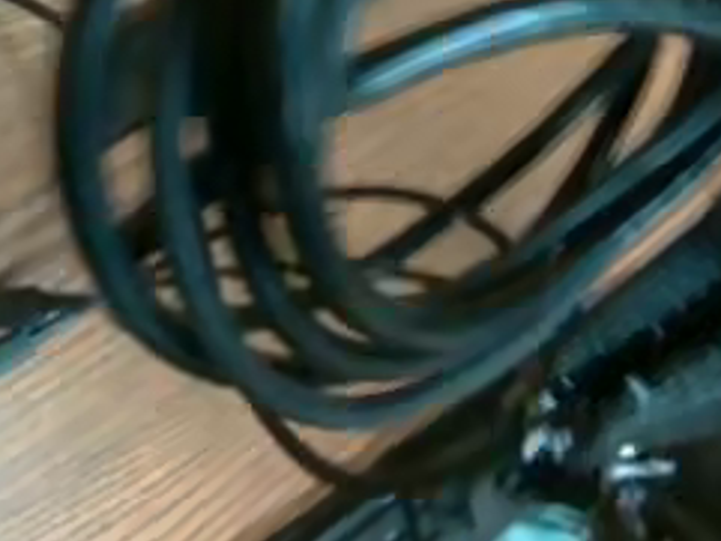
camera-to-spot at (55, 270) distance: 364 mm
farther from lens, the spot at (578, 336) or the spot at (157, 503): the spot at (157, 503)
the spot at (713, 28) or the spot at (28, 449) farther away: the spot at (28, 449)
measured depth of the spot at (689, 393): 155 mm
